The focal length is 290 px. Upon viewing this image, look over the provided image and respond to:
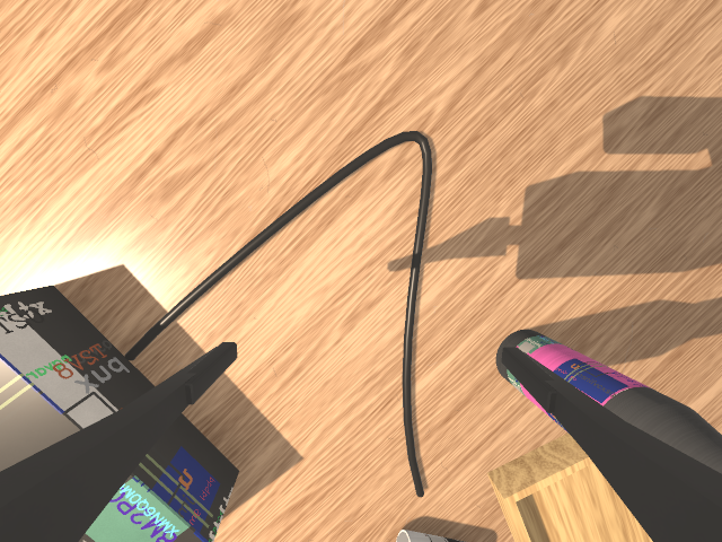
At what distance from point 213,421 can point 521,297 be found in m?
0.257

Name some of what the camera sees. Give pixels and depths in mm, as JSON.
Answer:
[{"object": "tray", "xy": [563, 501], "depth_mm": 262}, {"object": "box", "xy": [81, 390], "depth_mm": 164}]

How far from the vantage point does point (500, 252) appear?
0.731 feet

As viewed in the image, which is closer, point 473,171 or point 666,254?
point 473,171

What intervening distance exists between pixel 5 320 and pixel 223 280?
4.23 inches

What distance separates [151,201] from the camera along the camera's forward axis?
0.190m

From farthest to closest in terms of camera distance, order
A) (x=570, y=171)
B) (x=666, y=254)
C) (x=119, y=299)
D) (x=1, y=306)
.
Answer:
(x=666, y=254), (x=570, y=171), (x=119, y=299), (x=1, y=306)

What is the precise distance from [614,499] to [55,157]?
521 millimetres

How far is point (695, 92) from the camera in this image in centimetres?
22.2

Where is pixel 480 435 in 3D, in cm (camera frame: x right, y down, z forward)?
(10.1, 14.0, 24.5)

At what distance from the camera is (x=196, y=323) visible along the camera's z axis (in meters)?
0.205

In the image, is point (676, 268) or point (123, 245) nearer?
point (123, 245)

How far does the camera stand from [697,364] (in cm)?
26.0

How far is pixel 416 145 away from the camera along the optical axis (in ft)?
0.669

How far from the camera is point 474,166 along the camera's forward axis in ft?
0.692

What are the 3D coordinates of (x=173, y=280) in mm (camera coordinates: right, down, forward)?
(-130, 7, 199)

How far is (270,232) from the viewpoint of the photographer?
195mm

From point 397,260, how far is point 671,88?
24.7 centimetres
